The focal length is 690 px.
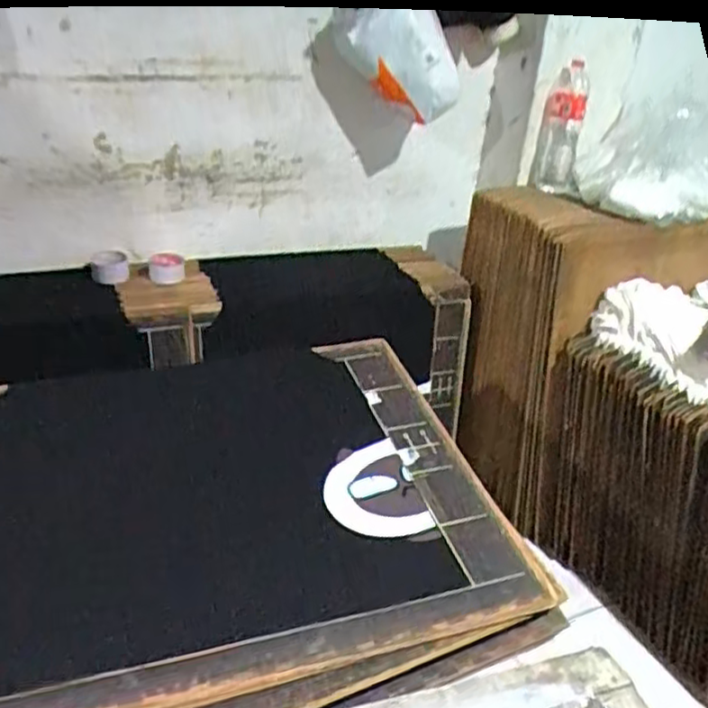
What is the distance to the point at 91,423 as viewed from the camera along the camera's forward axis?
1.07m

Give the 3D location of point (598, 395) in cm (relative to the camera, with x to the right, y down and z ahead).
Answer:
(57.2, 9.8, 160.2)

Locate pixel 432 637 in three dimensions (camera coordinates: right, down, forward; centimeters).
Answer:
(9.0, 32.3, 78.1)

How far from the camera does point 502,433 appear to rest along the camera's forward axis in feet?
6.11

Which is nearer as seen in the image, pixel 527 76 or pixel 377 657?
pixel 377 657

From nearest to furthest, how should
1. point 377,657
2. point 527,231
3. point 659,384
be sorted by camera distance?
1. point 377,657
2. point 659,384
3. point 527,231

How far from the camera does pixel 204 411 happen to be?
110.0 cm

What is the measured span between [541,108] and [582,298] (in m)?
0.54

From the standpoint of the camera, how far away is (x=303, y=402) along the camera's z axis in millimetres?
1127

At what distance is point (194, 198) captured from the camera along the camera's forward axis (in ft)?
5.69

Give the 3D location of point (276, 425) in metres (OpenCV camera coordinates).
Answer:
(-0.125, 0.115, 1.100)

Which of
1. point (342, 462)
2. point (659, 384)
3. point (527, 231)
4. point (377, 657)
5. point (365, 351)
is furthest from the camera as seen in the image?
point (527, 231)

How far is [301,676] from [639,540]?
1116 millimetres

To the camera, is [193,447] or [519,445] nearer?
[193,447]

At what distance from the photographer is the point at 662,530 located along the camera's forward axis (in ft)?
4.93

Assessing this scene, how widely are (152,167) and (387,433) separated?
90.3 centimetres

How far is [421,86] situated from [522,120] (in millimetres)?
355

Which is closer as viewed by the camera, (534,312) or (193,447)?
(193,447)

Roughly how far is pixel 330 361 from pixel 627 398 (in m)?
0.73

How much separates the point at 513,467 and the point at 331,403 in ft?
2.91

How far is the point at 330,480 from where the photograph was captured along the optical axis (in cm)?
98.2

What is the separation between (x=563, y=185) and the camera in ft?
5.97

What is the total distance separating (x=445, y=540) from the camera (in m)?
0.90
